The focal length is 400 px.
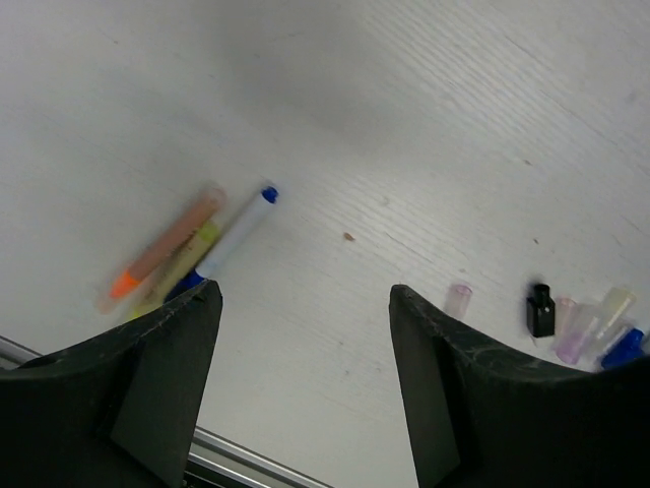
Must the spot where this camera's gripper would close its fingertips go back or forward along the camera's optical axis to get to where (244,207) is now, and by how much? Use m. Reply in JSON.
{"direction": "forward", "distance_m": 0.077}

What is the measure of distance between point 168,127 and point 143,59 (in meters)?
0.033

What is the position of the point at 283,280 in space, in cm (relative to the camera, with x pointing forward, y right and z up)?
(24.7, -2.1, -2.0)

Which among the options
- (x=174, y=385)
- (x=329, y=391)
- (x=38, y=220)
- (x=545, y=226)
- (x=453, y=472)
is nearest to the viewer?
(x=453, y=472)

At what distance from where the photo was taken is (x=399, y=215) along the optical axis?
22.2 centimetres

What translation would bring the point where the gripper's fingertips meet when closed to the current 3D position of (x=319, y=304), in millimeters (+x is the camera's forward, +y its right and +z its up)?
(105, 7, -19)

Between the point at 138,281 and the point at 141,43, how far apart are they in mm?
133

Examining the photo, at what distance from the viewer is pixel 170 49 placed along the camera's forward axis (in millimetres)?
191

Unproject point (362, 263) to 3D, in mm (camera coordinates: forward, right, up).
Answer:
(238, 27, -9)

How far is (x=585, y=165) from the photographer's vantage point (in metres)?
0.202

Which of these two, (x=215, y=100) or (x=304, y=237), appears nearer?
(x=215, y=100)

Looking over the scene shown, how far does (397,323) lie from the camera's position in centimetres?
13.5

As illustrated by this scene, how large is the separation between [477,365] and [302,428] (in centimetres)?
27.1

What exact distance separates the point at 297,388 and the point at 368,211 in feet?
0.484

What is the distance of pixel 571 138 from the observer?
0.645ft

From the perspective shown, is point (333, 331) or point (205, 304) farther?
point (333, 331)

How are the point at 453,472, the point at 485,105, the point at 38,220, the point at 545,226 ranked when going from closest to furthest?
the point at 453,472 < the point at 485,105 < the point at 545,226 < the point at 38,220

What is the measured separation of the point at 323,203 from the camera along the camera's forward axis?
0.222 metres

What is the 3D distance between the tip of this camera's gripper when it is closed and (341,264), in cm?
9.2

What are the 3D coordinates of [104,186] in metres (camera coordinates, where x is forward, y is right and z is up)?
(0.227, -0.122, 0.035)

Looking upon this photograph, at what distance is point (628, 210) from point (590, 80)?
75 millimetres

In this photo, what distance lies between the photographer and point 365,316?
0.841ft

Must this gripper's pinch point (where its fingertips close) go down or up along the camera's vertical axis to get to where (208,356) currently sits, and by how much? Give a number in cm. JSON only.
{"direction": "down", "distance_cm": 2.1}

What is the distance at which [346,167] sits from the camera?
0.694 ft

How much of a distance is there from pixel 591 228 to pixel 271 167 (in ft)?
0.586

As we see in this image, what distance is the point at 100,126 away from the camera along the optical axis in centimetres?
21.1

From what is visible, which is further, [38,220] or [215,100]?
[38,220]
